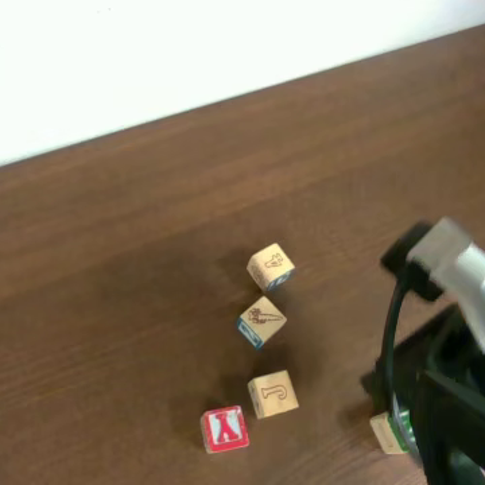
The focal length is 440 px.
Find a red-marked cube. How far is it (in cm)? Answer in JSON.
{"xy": [224, 430], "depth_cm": 33.8}
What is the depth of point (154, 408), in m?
0.371
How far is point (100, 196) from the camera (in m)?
0.465
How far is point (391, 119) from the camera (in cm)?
55.1
